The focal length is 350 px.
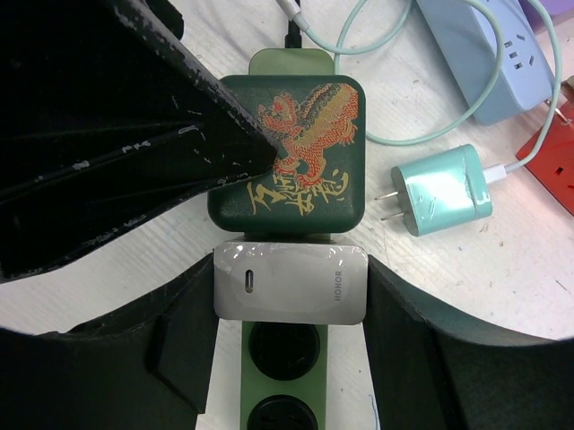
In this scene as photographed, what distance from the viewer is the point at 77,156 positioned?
73mm

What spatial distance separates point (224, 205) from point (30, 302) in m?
0.163

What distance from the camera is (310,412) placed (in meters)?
0.178

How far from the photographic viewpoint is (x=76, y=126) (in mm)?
72

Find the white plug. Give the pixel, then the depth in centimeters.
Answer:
[290,287], 12.4 centimeters

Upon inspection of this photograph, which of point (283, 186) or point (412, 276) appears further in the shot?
point (412, 276)

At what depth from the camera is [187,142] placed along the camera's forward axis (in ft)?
0.296

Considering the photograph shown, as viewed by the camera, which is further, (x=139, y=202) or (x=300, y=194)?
(x=300, y=194)

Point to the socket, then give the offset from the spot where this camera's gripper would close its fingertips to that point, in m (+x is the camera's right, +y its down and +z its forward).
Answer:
(285,350), offset (-0.003, 0.047, 0.025)

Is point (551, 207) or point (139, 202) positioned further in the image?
point (551, 207)

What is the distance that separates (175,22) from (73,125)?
114 mm

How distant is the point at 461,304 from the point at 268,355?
0.415ft

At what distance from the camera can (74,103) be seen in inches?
2.66

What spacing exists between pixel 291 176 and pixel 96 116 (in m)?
0.063

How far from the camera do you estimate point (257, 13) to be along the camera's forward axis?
0.693ft

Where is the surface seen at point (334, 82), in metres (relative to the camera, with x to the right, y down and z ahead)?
(0.014, -0.048, 0.121)

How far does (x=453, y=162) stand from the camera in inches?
7.41

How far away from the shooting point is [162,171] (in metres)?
0.092

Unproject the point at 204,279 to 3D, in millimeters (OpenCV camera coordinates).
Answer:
(-31, 20, 122)
